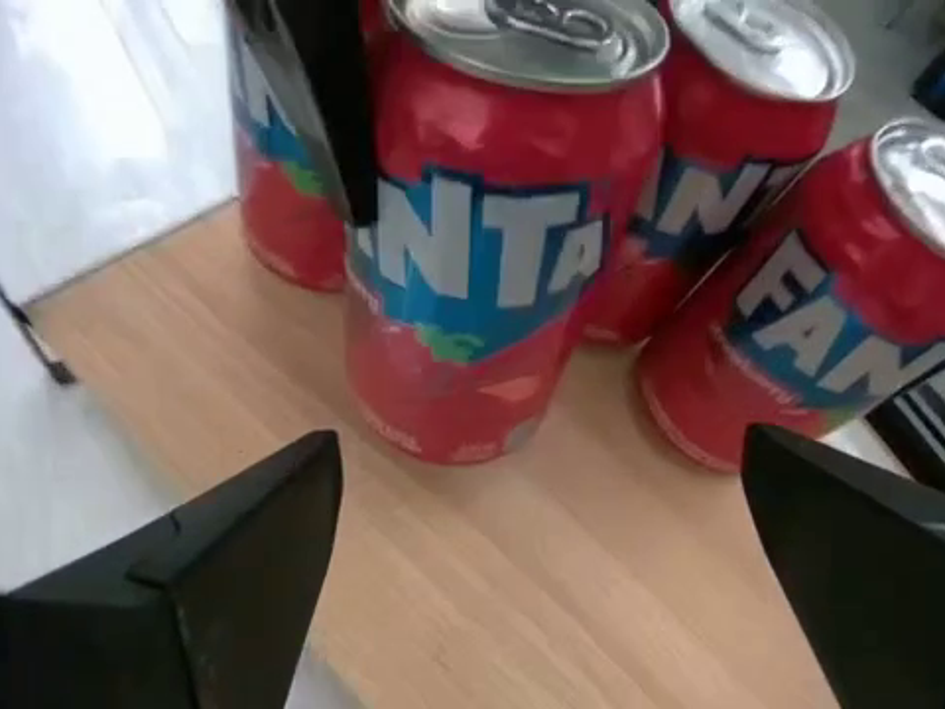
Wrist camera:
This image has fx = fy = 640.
Suppose you drive the end effector forward by 60mm. Would you still come up short of the red can at (485, 257)?
Answer:
Nope.
Could you tell me the side and height adjustment to line the gripper up with the red can at (485, 257)? Answer in millimetres.
Answer:
Left 9mm; up 29mm.
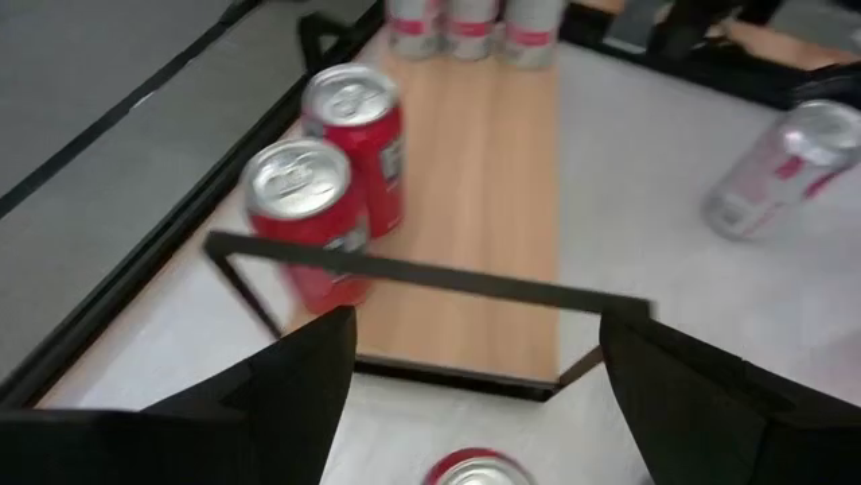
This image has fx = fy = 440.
Suppose you drive the end effector forward by 140mm. Would you still come up short of the pale can?
Answer:
Yep.
